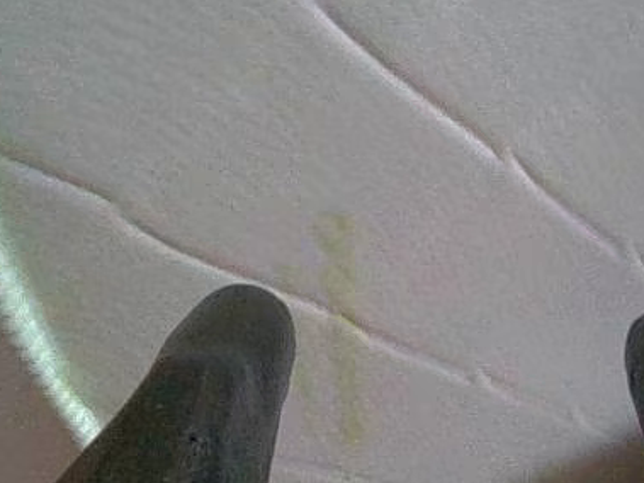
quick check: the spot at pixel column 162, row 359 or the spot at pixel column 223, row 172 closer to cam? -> spot at pixel column 162, row 359
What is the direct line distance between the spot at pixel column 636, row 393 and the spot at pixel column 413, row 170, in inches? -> 9.6
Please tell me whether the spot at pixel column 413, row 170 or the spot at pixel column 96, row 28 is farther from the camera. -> spot at pixel column 413, row 170
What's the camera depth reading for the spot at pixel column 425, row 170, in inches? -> 13.1
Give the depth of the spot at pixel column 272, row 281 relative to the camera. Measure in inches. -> 14.3
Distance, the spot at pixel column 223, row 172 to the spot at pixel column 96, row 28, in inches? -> 3.0
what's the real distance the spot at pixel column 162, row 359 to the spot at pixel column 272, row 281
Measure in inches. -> 11.2
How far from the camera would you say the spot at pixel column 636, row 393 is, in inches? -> 3.7
